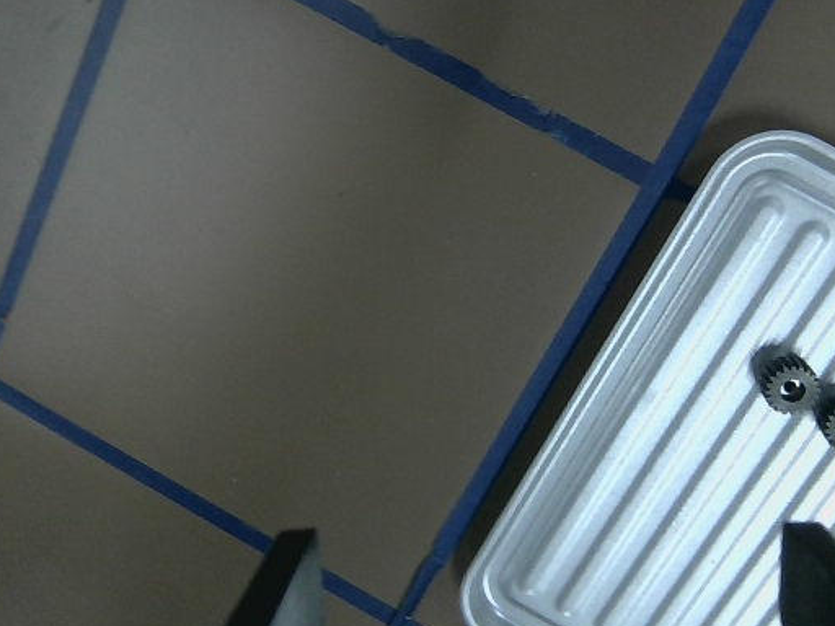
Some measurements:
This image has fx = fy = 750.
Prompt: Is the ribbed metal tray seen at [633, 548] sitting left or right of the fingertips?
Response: To reach the ribbed metal tray, the hand has to go right.

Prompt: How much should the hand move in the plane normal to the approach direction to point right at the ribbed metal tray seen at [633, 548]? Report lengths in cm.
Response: In gripper coordinates, pointing the fingers straight at the ribbed metal tray seen at [633, 548] calls for a shift of 5.1 cm to the right and 8.0 cm down.

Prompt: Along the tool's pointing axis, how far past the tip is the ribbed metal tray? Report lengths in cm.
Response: Only counting the approach direction, the ribbed metal tray is forward of the fingertip plane by 16.7 cm.

